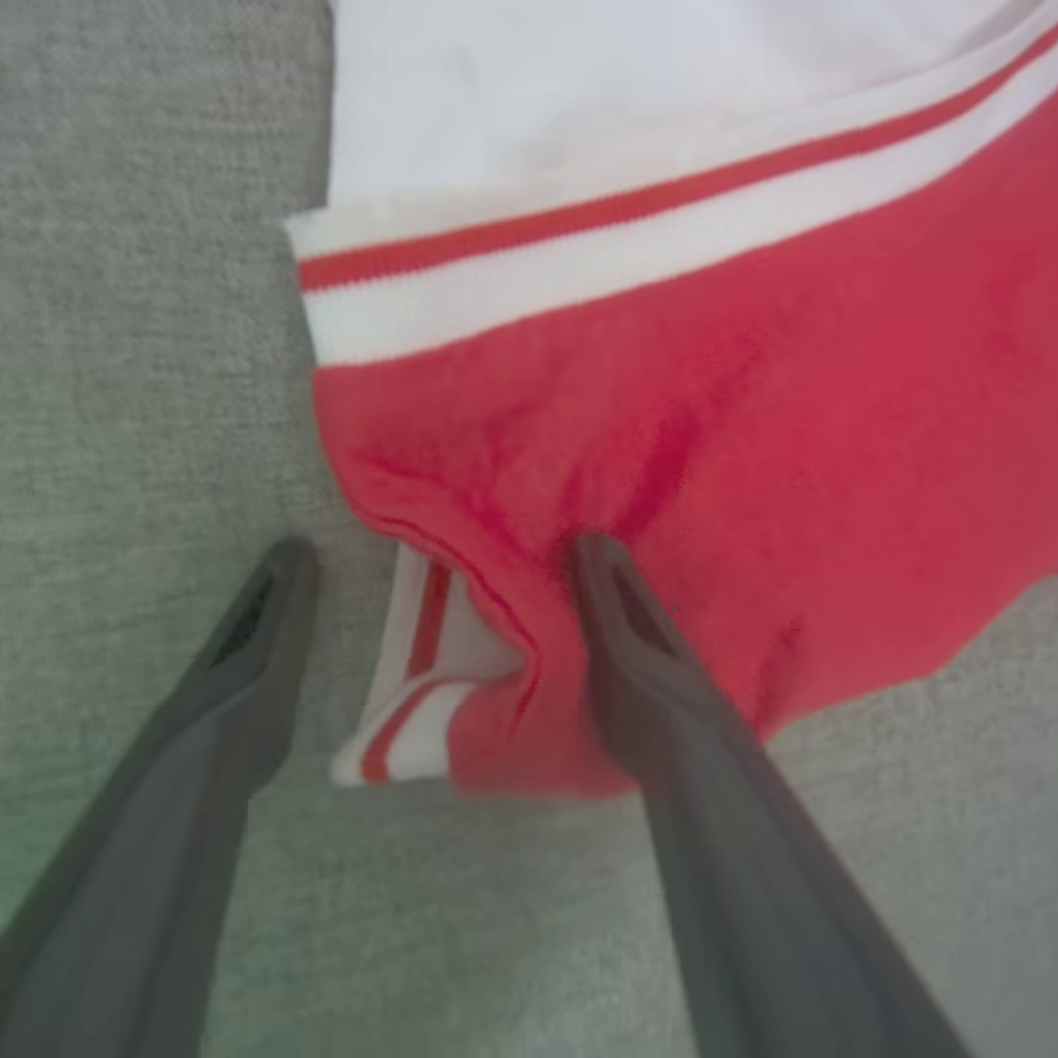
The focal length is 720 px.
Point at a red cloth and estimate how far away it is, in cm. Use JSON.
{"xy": [939, 366], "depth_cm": 12.7}
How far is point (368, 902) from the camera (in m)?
0.099
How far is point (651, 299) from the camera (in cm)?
10.8
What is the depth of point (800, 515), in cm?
11.7
